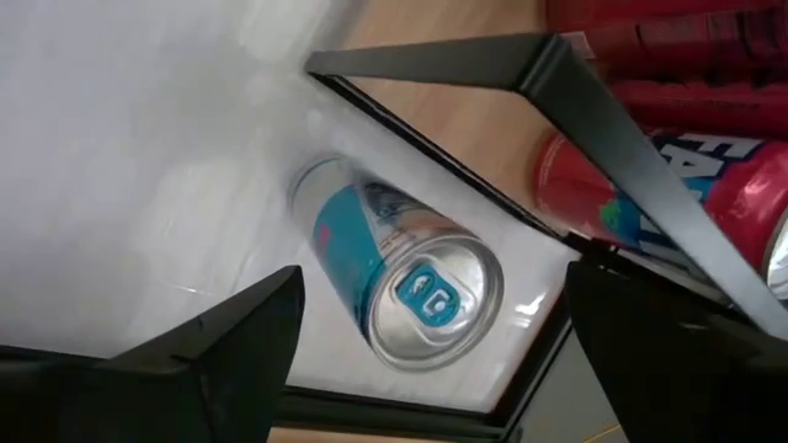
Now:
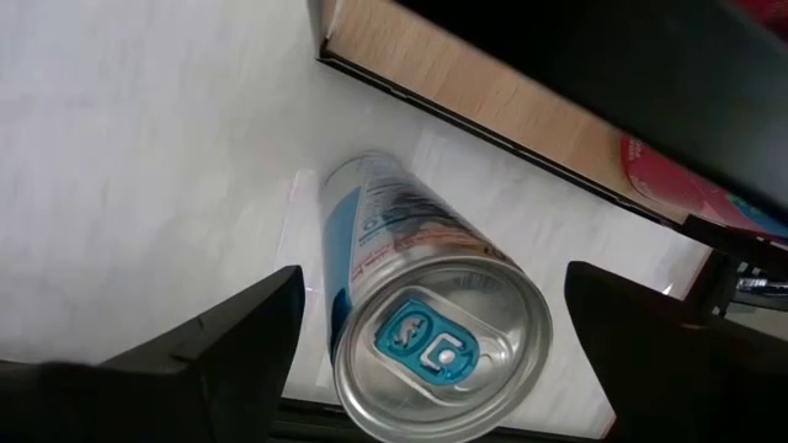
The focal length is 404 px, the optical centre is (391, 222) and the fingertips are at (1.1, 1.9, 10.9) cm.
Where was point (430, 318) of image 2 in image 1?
[433, 277]
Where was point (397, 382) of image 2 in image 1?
[405, 326]
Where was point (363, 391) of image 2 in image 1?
[382, 333]
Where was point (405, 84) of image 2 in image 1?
[387, 105]
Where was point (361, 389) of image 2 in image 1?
[381, 331]
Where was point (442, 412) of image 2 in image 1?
[429, 350]
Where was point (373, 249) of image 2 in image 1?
[391, 228]
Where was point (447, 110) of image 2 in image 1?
[414, 130]
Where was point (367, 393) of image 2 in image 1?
[384, 337]
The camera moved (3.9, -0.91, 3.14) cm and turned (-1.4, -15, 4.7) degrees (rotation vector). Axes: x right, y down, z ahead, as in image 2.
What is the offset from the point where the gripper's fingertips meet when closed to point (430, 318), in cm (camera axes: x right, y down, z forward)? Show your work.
Same point in image 1: (433, 277)
Lens distortion: small
With the camera's turn undone = (433, 277) rotated by (1.4, 15, -4.7) degrees = (550, 262)
Parallax in x = 550 - 430 = 120 px
Pixels from centre = 550 - 391 = 159 px
Depth = (focal length * move right - pixels from centre * move ahead) / parallax = (404 * 3.9 - 159 * 3.14) / 120 = (1575.6 - 499.26) / 120 = 1076.34 / 120 = 9.0 cm
Right of the camera = (x - centre x) * depth / focal length = (430 - 391) * 9.0 / 404 = 0.9 cm
Down from the camera = (y - centre y) * depth / focal length = (318 - 222) * 9.0 / 404 = 2.1 cm
From the fingertips = (right, down, depth) - fingertips = (0.9, 2.1, 9.0) - (1.1, 1.9, 10.9) = (-0.2, 0.2, -1.9) cm
If I closed now, would that point be between the fingertips? yes
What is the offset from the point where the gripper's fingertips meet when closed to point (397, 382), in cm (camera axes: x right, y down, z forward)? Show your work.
Same point in image 1: (405, 326)
Lens distortion: small
With the camera's turn undone = (405, 326) rotated by (1.4, 15, -4.7) degrees = (523, 314)
Parallax in x = 523 - 397 = 126 px
Pixels from centre = 523 - 391 = 132 px
Depth = (focal length * move right - pixels from centre * move ahead) / parallax = (404 * 3.9 - 132 * 3.14) / 126 = (1575.6 - 414.48) / 126 = 1161.12 / 126 = 9.2 cm
Right of the camera = (x - centre x) * depth / focal length = (397 - 391) * 9.2 / 404 = 0.1 cm
Down from the camera = (y - centre y) * depth / focal length = (382 - 222) * 9.2 / 404 = 3.6 cm
From the fingertips = (right, down, depth) - fingertips = (0.1, 3.6, 9.2) - (1.1, 1.9, 10.9) = (-1.0, 1.7, -1.7) cm
If I closed now, would that point be between the fingertips? maybe
